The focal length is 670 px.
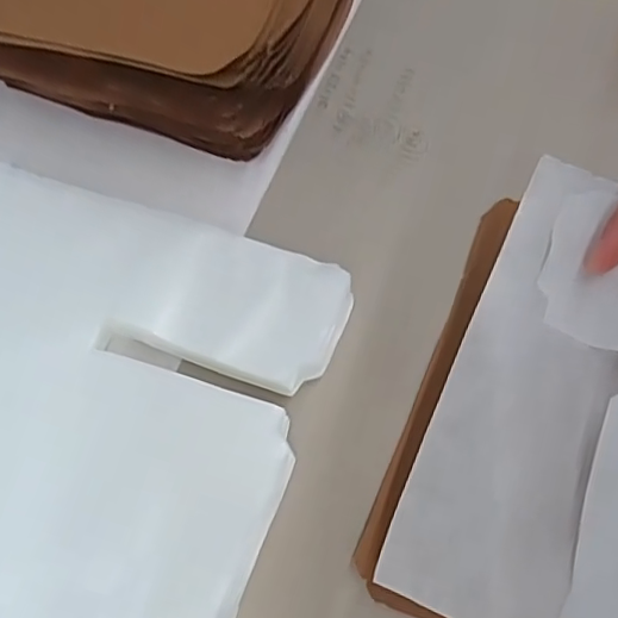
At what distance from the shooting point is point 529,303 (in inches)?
10.46

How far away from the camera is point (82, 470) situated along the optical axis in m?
0.270

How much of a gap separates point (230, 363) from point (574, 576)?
16.0cm

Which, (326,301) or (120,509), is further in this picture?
(326,301)

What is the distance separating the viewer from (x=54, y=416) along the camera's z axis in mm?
281

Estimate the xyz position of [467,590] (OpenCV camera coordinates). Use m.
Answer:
(0.057, 0.101, 0.226)

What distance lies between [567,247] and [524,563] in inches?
5.03

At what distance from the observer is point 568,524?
22.8cm

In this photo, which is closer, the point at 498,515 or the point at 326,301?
the point at 498,515

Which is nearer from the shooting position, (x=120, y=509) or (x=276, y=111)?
(x=120, y=509)

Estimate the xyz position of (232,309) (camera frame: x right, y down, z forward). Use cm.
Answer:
(-3.3, 0.1, 29.8)

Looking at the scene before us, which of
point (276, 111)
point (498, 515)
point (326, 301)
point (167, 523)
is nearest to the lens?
point (498, 515)

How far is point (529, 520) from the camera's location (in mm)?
232

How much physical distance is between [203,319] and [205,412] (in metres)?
0.043

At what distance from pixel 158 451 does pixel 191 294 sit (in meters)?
0.071

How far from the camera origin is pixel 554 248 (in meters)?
0.275

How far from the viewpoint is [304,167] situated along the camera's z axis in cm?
35.0

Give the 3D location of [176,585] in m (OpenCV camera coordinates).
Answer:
(-0.050, 0.105, 0.246)

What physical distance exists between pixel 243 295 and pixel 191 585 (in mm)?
123

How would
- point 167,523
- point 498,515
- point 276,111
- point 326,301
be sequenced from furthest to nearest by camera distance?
point 276,111
point 326,301
point 167,523
point 498,515

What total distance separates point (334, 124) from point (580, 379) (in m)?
0.185

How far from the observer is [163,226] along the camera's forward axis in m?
0.317

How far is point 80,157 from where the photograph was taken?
36.9 cm
